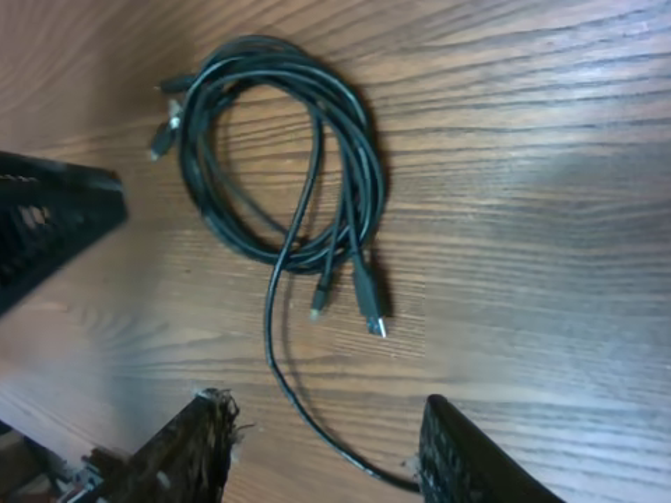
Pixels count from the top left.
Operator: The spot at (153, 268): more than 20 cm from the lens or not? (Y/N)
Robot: Y
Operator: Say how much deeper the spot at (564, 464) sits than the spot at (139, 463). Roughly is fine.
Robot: 15 cm
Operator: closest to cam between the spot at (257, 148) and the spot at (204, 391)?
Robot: the spot at (257, 148)
